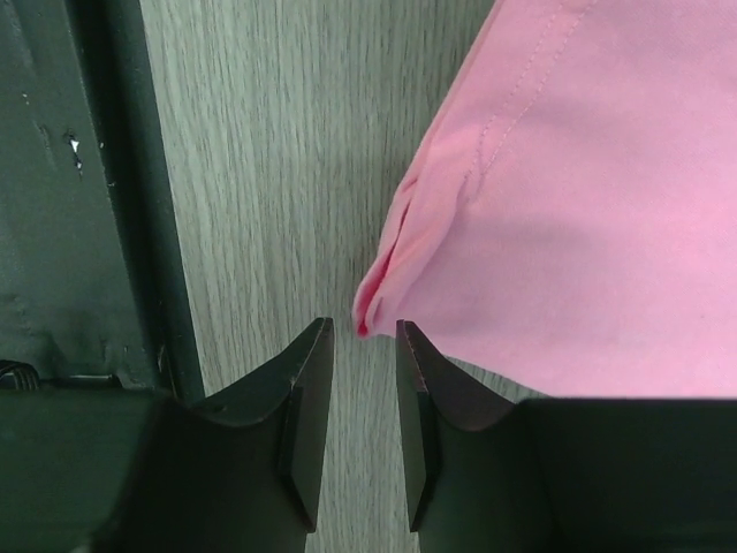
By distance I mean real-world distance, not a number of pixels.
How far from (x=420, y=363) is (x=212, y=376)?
0.361 feet

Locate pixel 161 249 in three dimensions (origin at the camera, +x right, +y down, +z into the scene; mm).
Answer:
(-74, -9, 159)

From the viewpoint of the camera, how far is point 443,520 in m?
0.07

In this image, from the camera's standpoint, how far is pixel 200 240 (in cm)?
15.6

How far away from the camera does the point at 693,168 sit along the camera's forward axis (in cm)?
14.1

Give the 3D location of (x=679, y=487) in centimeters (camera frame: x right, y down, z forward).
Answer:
(2.2, 1.5, 3.1)

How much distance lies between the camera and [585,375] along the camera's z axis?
0.579 feet

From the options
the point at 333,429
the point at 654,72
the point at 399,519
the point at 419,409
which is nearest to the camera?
the point at 419,409

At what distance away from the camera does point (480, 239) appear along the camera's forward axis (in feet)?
0.50

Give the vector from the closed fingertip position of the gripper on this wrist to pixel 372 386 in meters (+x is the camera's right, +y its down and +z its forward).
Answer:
(0.004, 0.026, 0.032)

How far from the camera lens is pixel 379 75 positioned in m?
0.13

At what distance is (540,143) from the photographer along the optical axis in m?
0.14

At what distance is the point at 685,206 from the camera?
0.15m

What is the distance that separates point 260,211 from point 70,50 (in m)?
0.07

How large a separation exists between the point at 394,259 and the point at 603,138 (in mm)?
75

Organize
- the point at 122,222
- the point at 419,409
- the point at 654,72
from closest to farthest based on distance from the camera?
the point at 419,409
the point at 654,72
the point at 122,222

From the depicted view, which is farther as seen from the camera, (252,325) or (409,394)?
(252,325)

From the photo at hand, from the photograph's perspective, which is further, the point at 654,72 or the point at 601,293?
the point at 601,293

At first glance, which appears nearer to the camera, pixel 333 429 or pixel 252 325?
pixel 252 325

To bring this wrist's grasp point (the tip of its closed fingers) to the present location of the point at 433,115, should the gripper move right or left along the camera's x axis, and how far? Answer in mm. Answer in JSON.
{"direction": "right", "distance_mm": 22}

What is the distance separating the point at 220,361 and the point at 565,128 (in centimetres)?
14.8

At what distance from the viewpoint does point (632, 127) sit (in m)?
0.14

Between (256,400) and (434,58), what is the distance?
4.13 inches

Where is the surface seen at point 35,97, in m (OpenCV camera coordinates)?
(-0.101, -0.054, 0.134)

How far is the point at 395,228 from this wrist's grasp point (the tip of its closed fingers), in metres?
0.04

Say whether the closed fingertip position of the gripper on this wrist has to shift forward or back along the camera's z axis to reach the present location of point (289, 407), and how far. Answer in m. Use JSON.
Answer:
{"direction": "back", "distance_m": 0.071}

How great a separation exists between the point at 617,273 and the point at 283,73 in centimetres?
12.9
